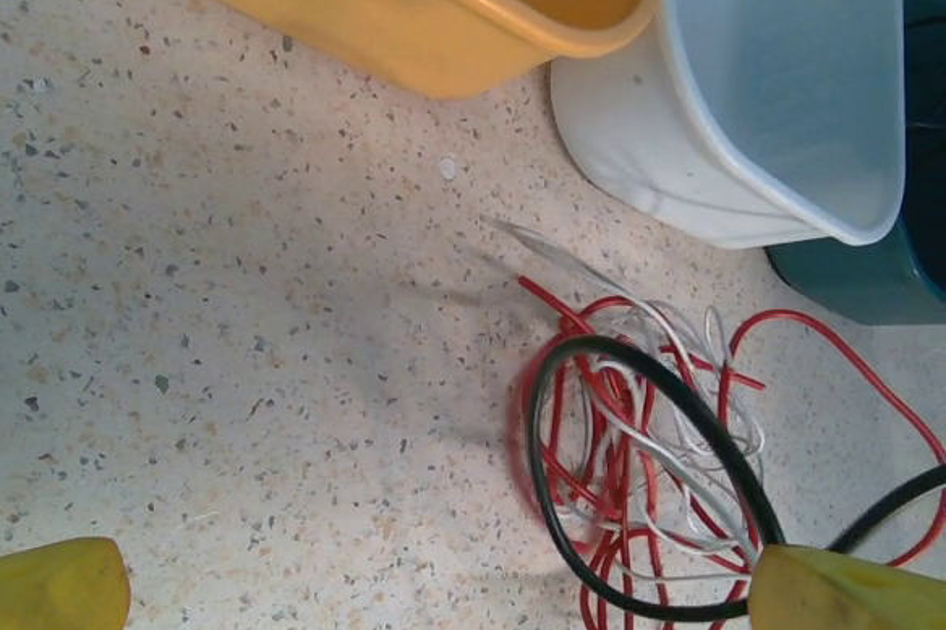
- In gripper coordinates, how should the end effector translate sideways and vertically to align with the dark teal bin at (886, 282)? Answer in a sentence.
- To center the dark teal bin at (886, 282) on the tool axis, the gripper moves 21.1 cm right and 3.4 cm down.
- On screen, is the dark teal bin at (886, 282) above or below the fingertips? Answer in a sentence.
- The dark teal bin at (886, 282) appears above the fingertips in the photo.
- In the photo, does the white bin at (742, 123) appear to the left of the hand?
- no
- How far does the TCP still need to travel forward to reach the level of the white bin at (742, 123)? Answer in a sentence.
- The remaining forward travel before the fingers are even with the white bin at (742, 123) is 26.7 cm.
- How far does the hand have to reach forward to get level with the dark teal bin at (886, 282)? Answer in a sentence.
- The forward offset of the dark teal bin at (886, 282) from the gripper's fingertips along the gripper's axis is 21.1 cm.
